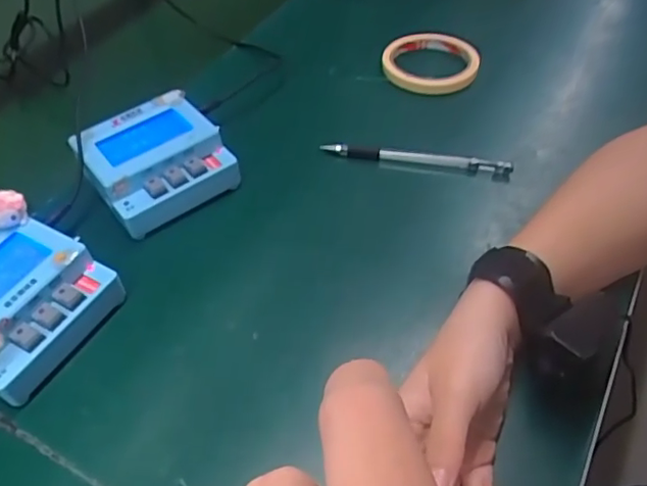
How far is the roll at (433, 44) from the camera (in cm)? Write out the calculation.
Endpoints: (380, 61), (480, 61)
Actual span ≈ 10.1 cm
Span in the image = 480 - 380 = 100 px
Focal length ≈ 580 px
Depth = focal length · actual span / span in the image = 580 · 10.1 / 100 = 58.6 cm
